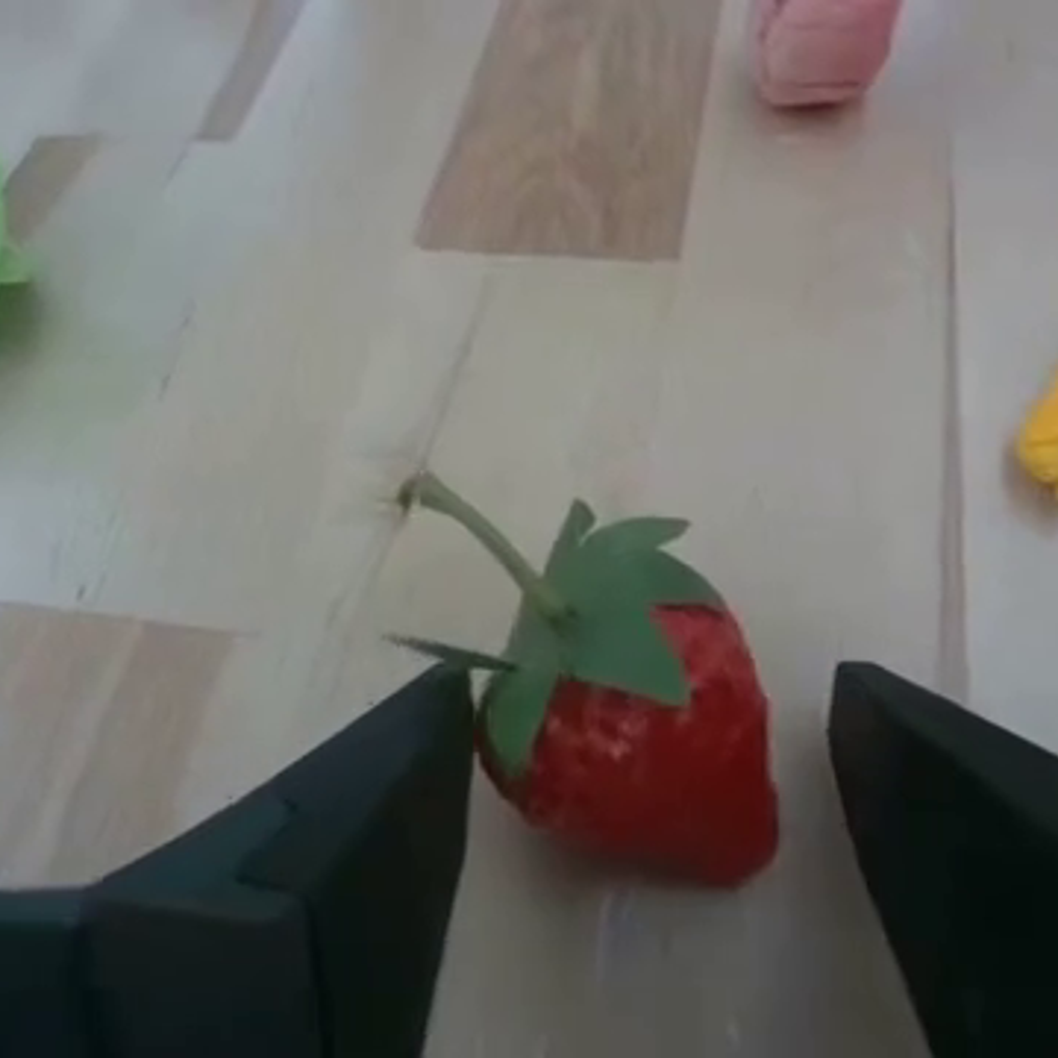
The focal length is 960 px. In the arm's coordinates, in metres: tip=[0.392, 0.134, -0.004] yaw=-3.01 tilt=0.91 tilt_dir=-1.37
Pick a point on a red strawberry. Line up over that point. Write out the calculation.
Red strawberry: pixel (633, 733)
Going straight down, the gripper lands at: (654, 702)
Offset right in the image: about -0.003 m
Offset up in the image: about -0.008 m
Image right, in the arm's axes = (cos(yaw), sin(yaw)) = (cos(-3.01), sin(-3.01)) = (-0.991, -0.131)
Image up, in the arm's axes = (-sin(yaw), cos(yaw)) = (0.131, -0.991)
Move = offset right * image right + offset up * image up = -0.003 * (-0.991, -0.131) + (-0.008) * (0.131, -0.991) = (0.002, 0.008) m
Goal = tip + move = (0.392, 0.134) + (0.002, 0.008) = (0.394, 0.142) m
Length of the move = sqrt(0.002^2 + 0.008^2) = 0.008 m
Lined up to begin with (within 0.02 m)? 0.008 < 0.02, so yes
